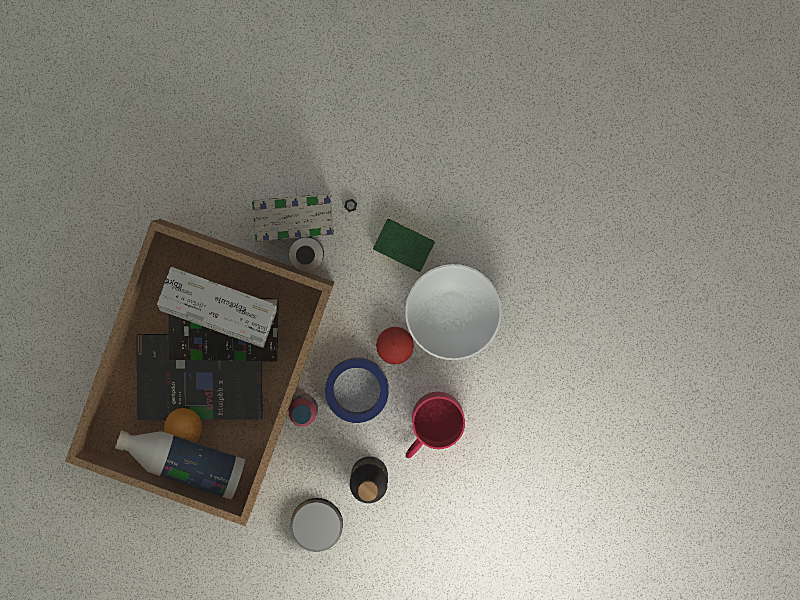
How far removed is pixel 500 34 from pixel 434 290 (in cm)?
42.7

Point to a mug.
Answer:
(436, 422)

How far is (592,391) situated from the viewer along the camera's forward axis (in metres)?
4.379

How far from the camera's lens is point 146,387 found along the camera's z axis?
435.2cm

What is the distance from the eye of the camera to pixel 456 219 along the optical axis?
4.365 metres

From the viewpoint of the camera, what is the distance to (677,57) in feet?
14.280

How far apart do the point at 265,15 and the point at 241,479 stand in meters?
0.753

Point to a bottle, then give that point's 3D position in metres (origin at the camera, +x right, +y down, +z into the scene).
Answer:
(306, 253), at (-0.147, -0.073, 4.250)

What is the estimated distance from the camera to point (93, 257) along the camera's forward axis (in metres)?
4.368

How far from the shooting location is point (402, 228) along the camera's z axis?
14.227ft

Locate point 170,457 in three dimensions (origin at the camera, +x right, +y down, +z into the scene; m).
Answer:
(-0.361, 0.248, 4.244)

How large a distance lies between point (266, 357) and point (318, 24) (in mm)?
544

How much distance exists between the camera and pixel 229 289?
4176mm

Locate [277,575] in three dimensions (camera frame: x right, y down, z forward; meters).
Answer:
(-0.200, 0.449, 4.393)

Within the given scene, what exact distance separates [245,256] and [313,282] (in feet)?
0.372

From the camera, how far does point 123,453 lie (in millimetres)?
4380
